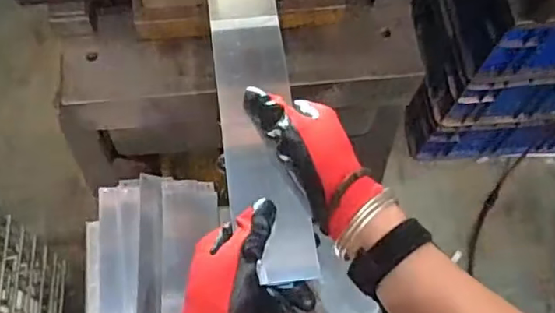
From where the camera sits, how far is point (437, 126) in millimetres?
1167

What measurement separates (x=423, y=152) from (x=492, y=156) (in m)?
0.161

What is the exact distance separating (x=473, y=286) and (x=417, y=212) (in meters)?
0.935

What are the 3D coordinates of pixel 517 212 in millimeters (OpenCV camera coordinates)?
(534, 125, 1276)

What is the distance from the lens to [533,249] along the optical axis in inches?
48.85

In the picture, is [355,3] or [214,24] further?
[355,3]

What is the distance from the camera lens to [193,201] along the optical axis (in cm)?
64.6

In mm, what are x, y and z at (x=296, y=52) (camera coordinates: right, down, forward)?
(18, -104, 568)

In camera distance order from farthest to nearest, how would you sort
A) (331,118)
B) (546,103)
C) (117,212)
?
1. (546,103)
2. (117,212)
3. (331,118)

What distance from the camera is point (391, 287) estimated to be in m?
0.400

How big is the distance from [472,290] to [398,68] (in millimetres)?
272

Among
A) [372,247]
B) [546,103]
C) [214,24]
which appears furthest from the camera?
[546,103]

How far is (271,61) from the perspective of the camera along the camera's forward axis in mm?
491

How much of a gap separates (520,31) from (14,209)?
1.079 meters

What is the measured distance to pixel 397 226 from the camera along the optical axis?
0.399m

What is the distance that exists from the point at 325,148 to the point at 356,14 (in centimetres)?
22.7

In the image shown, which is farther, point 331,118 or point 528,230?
point 528,230

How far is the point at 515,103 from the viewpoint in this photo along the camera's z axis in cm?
110.3

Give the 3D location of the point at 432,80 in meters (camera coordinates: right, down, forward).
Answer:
(0.312, -0.153, 1.154)

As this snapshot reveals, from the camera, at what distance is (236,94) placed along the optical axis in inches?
18.72

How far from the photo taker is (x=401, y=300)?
0.393 m

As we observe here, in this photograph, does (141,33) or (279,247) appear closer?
(279,247)

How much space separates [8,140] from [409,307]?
1.133 metres
